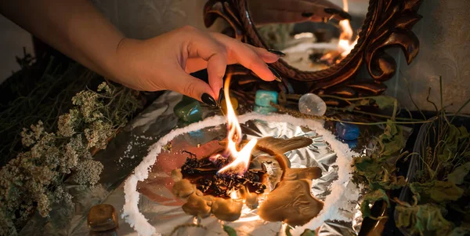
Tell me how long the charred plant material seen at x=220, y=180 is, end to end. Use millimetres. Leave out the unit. 79
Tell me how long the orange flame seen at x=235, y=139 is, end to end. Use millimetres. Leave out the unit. 92
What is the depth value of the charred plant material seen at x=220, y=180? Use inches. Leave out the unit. 23.4
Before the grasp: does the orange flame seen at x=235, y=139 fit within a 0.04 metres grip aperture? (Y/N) Y
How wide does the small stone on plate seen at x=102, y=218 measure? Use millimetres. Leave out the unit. 24
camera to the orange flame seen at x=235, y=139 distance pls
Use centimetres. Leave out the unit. 63.4
